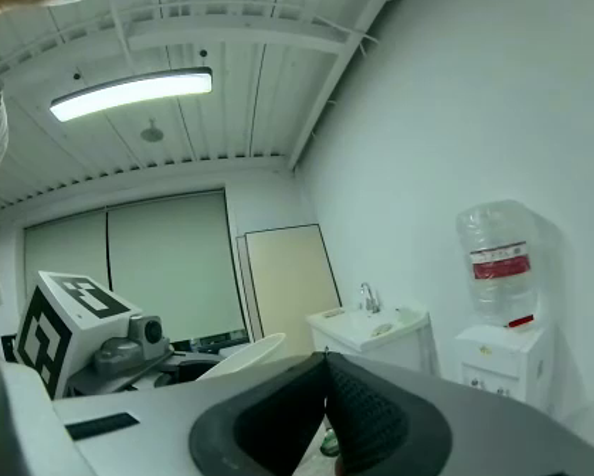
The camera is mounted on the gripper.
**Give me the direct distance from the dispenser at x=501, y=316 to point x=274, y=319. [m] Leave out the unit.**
1.87

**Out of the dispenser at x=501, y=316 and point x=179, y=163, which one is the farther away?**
point x=179, y=163

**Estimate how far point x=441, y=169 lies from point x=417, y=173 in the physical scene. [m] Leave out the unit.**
0.16

